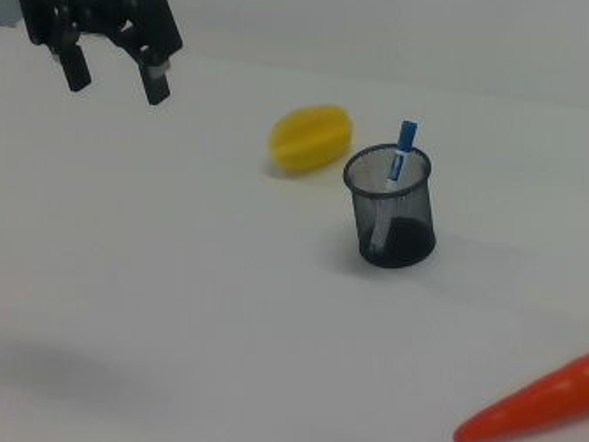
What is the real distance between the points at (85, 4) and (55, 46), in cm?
6.8
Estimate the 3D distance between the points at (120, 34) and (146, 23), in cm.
3.3
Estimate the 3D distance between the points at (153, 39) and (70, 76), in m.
0.124
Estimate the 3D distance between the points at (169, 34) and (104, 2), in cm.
5.7
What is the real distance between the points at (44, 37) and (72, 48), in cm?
2.5
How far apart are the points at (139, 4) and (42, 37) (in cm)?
13.6
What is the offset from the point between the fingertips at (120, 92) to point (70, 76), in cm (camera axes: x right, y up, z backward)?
-4.4, 1.4, -0.8
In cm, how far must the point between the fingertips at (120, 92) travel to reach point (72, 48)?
5.8
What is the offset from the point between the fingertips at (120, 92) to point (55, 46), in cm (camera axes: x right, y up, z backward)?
-5.4, 3.9, 0.7
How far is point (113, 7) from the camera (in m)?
0.852
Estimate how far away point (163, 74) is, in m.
0.882
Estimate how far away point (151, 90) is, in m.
0.882
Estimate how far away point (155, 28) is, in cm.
84.4
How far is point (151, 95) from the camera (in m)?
0.883
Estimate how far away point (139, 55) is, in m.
0.863
